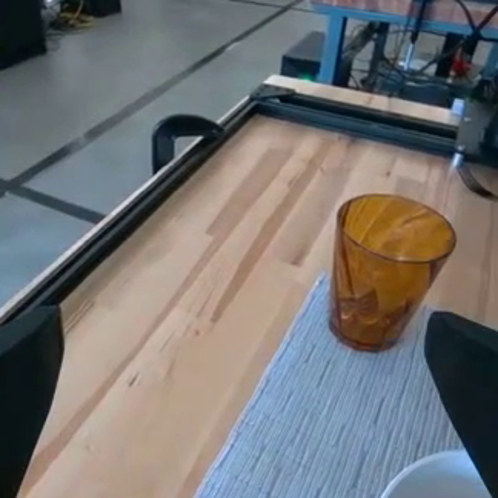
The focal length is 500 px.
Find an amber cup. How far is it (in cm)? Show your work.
Position in the image: (395, 235)
Opposite edges: (387, 347), (399, 197)
Size in the image = √((399 - 387)² + (347 - 197)²) = 150 px
Physical size ≈ 13.2 cm
Distance from the camera = focal length · physical size / size in the image = 500 · 13.2 / 150 = 44.0 cm
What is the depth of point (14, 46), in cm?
343.9
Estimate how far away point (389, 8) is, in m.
1.635
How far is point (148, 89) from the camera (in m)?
3.207
